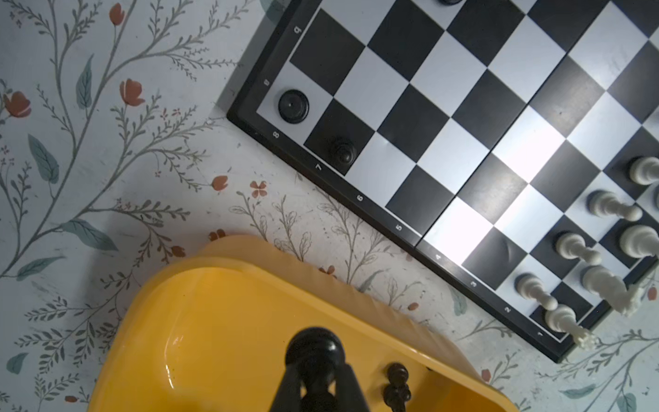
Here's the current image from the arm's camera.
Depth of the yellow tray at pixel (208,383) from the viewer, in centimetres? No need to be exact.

Roughly 24 centimetres from the viewpoint.

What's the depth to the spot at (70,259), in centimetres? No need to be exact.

About 22 centimetres from the camera.

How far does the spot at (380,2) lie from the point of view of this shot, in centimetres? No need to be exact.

It's roughly 17 centimetres from the lens.

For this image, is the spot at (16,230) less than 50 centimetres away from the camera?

Yes.

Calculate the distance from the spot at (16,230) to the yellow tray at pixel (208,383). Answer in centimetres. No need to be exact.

roughly 17 centimetres

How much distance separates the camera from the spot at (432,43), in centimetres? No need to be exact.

Its depth is about 18 centimetres.

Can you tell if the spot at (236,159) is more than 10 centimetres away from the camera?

Yes.

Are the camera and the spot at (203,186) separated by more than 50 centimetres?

No.

